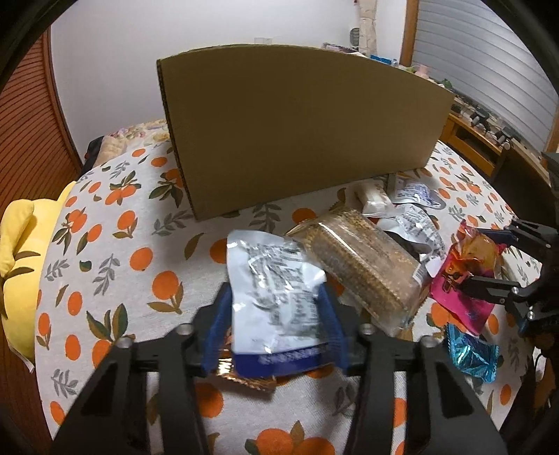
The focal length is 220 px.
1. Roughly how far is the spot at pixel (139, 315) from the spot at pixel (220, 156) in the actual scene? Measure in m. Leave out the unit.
0.114
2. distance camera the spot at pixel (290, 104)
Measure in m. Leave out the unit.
0.114
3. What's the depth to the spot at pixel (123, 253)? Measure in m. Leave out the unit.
0.136
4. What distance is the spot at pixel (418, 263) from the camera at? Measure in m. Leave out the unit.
0.119
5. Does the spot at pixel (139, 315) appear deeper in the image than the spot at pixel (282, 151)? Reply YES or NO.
NO
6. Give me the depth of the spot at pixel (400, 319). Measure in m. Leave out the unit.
0.099
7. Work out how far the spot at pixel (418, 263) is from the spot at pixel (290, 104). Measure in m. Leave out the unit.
0.130
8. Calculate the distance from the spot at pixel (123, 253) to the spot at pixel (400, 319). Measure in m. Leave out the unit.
0.197
